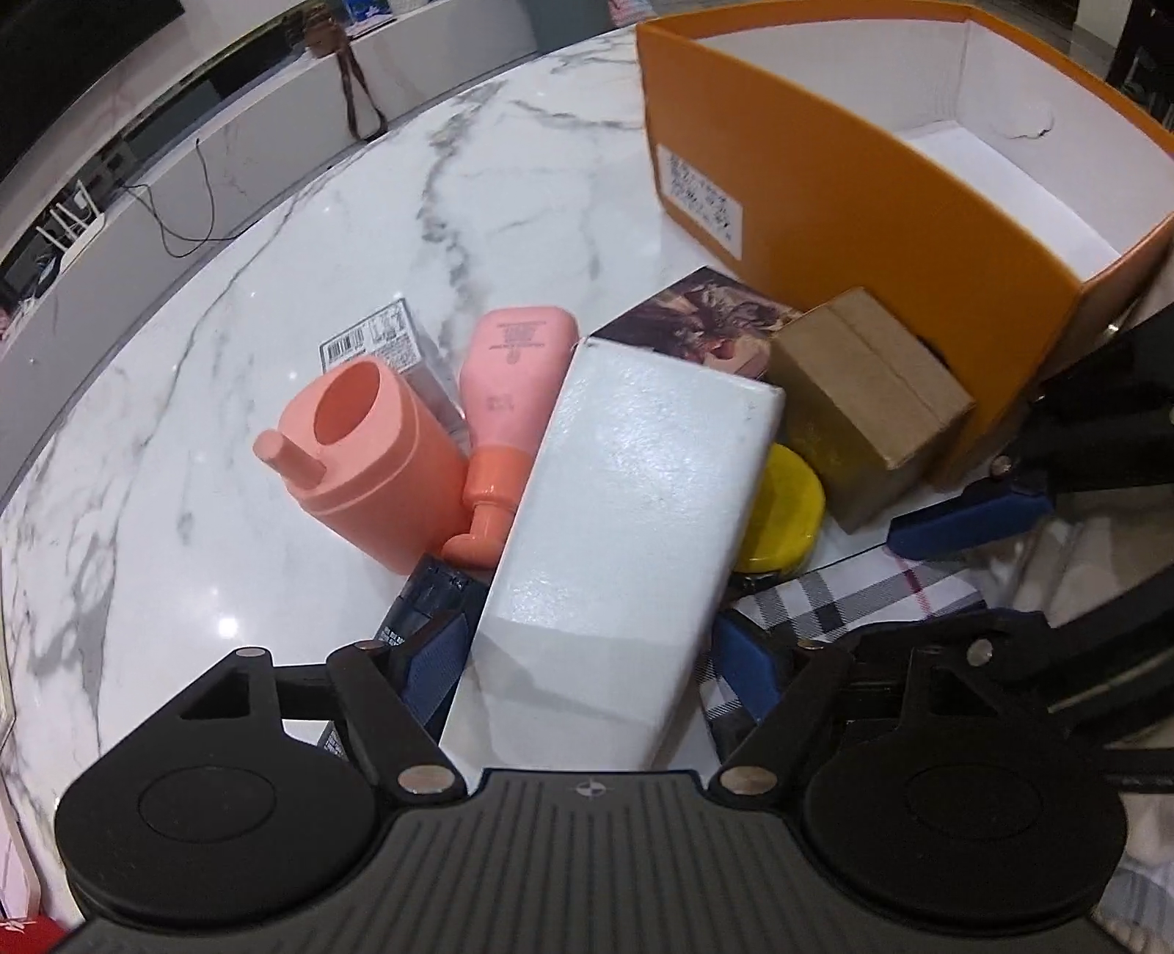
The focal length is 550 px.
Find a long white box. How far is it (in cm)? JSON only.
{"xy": [632, 500], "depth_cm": 13.7}
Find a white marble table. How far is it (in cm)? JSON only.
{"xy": [294, 243], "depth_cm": 35.3}
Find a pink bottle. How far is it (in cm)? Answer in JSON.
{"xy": [514, 390], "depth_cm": 19.6}
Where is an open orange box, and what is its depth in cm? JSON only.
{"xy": [844, 191], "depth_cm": 15.0}
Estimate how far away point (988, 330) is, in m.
0.12
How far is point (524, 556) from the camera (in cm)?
14.1
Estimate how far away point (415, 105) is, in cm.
131.6
